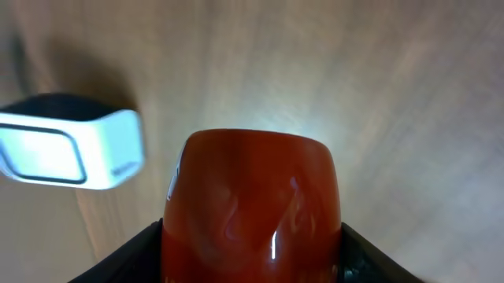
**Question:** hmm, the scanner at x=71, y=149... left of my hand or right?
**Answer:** It's left for the scanner at x=71, y=149.

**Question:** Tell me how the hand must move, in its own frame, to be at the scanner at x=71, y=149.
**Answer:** It's 7.0 in to the left, 1.6 in down and 6.0 in forward.

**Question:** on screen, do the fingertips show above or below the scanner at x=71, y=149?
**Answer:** In the image, the fingertips are below the scanner at x=71, y=149.

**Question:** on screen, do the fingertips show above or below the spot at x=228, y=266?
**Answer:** The fingertips appear above the spot at x=228, y=266 in the 2D image.

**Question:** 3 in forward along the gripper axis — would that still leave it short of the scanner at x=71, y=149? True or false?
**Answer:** True

